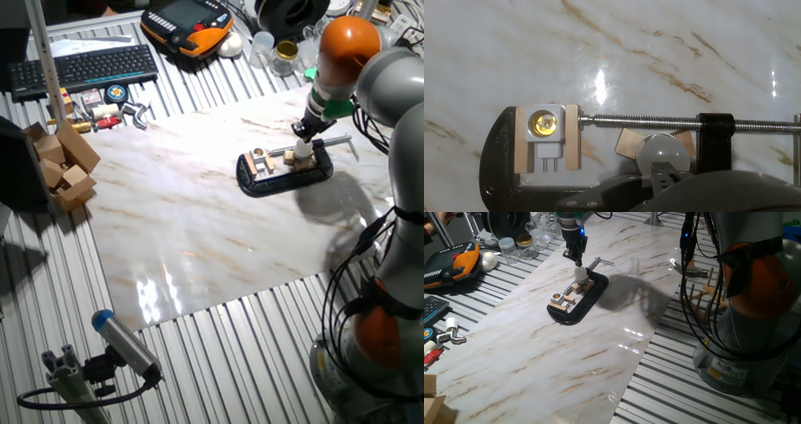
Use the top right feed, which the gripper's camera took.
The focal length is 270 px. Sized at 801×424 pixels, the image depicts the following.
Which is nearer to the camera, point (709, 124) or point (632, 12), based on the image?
point (709, 124)

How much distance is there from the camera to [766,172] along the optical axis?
33.7 cm

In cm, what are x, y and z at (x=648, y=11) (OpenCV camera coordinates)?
(4.2, -12.3, 34.3)

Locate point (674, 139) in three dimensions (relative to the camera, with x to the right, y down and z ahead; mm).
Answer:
(54, 30, 249)

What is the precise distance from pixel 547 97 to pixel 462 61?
0.373 ft

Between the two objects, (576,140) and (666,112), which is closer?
(576,140)

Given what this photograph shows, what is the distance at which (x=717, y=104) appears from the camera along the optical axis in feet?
1.114

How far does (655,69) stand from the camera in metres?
0.339

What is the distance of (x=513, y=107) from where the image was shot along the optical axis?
0.309m

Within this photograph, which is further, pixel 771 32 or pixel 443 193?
pixel 771 32

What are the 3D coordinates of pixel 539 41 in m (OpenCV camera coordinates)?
(-0.097, -0.083, 0.336)

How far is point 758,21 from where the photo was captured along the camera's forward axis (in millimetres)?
346

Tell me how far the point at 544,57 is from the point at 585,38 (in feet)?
0.185

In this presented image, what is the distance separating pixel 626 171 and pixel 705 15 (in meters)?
0.224

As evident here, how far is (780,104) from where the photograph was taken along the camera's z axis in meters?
0.342

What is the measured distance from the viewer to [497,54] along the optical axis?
13.14 inches

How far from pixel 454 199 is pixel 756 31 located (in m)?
0.430

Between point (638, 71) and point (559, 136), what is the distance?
0.128 metres

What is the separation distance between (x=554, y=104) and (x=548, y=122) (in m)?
0.023

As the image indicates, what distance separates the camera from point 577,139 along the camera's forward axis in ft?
1.017

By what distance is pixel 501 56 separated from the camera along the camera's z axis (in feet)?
1.095
